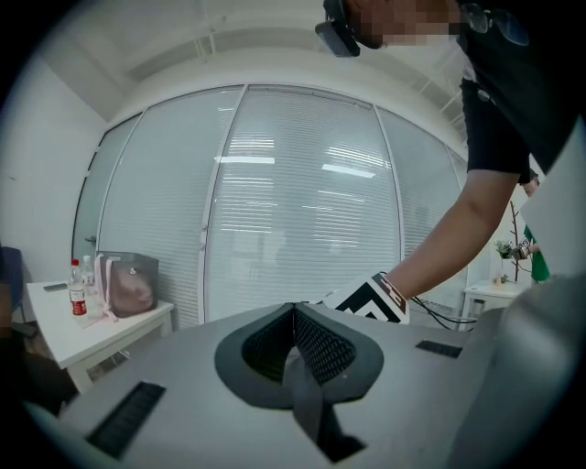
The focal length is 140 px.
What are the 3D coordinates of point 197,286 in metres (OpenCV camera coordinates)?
(-0.465, 0.245, 0.570)

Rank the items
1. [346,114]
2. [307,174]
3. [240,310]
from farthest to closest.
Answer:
[346,114]
[307,174]
[240,310]

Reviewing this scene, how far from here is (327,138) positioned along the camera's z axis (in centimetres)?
73.8

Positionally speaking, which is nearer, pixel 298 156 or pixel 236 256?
pixel 236 256

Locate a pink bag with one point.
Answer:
(130, 284)

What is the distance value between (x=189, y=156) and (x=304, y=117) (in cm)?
76.2

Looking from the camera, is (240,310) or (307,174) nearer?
(240,310)

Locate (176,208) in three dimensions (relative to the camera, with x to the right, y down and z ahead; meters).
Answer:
(-0.620, -0.146, 0.596)

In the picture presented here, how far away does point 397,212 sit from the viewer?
72.3 centimetres

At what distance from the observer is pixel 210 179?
62.8 cm

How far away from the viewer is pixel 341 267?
0.666 metres

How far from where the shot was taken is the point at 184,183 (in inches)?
24.17

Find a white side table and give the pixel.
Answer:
[110,328]

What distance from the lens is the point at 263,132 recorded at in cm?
70.2

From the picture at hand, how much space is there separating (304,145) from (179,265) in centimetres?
94.2

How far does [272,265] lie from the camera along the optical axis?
633 mm

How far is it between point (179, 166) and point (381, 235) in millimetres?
1237

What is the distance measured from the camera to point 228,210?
0.635m

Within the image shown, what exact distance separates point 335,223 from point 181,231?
2.583ft
